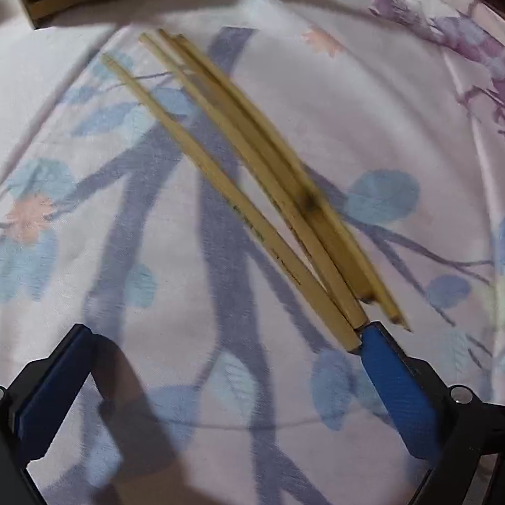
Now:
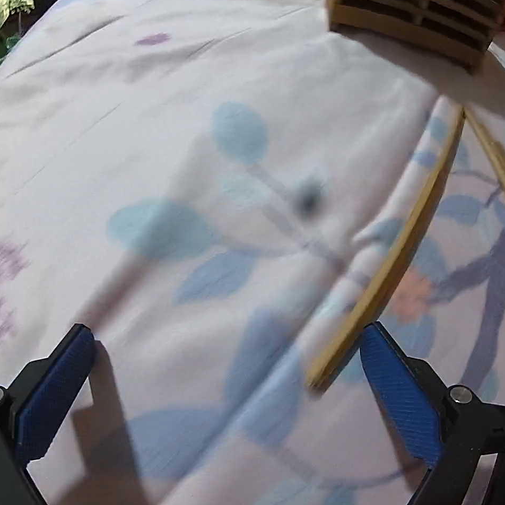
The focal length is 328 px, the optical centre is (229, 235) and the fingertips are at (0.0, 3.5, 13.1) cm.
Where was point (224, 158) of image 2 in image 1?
out of view
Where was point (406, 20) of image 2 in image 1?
out of view
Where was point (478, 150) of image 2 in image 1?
[147, 54]
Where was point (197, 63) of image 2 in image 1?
out of view
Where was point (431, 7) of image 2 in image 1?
out of view
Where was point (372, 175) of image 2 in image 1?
[18, 135]
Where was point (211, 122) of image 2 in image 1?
out of view
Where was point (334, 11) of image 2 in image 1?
[29, 12]
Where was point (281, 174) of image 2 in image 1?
out of view
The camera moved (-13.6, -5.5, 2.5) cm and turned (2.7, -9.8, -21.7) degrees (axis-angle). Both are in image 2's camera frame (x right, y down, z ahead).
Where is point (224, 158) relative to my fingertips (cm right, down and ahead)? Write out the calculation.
In image 1: out of view, so can't triangulate
Depth ~ 15.0 cm
Right of the camera = (x - centre x) * depth / focal length = (224 - 229) * 15.0 / 328 = -0.2 cm
Down from the camera = (y - centre y) * depth / focal length = (158 - 235) * 15.0 / 328 = -3.5 cm
From the fingertips = (right, down, depth) - fingertips = (-0.2, -3.5, 15.0) - (0.0, 3.5, 13.1) = (-0.2, -7.0, 1.9) cm
Between the fingers? no
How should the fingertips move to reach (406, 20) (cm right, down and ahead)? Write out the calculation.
In image 1: out of view, so can't triangulate
Depth ~ 18.5 cm
Right of the camera ~ 13.7 cm
Down from the camera ~ -16.6 cm
From the fingertips = (right, down, depth) - fingertips = (13.7, -16.6, 18.5) - (0.0, 3.5, 13.1) = (13.7, -20.1, 5.4) cm
Between the fingers? no
